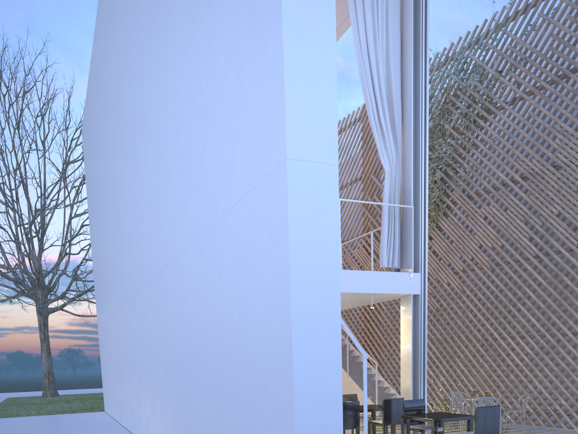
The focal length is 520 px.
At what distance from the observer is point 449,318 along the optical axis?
623 cm

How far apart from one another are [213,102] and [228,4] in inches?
13.9

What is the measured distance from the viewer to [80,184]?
14.9 metres

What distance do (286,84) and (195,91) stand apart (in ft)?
3.68

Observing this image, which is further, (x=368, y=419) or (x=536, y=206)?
(x=536, y=206)

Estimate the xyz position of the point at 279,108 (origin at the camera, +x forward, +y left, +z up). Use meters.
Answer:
(1.99, 0.03, 0.32)

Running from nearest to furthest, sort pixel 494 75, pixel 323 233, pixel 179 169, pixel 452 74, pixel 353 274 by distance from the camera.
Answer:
pixel 323 233 → pixel 179 169 → pixel 353 274 → pixel 494 75 → pixel 452 74

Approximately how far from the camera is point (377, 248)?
754 cm

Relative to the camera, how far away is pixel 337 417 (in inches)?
69.3

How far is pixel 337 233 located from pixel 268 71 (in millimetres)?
580

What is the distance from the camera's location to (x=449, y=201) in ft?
21.6

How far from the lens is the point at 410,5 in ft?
15.9

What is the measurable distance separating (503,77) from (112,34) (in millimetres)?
3780

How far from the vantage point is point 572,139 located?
17.8 ft

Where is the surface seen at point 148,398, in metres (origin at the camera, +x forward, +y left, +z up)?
(4.34, 1.22, -1.47)

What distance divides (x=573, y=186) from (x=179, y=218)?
12.5 ft

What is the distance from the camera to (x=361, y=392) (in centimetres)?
652

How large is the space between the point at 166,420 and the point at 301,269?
2.40m

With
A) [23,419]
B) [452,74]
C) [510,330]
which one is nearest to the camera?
[510,330]

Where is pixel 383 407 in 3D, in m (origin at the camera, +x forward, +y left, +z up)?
(3.85, -0.74, -1.37)

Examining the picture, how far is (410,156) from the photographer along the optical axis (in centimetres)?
458

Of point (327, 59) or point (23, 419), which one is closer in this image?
point (327, 59)

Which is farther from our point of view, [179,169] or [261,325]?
[179,169]
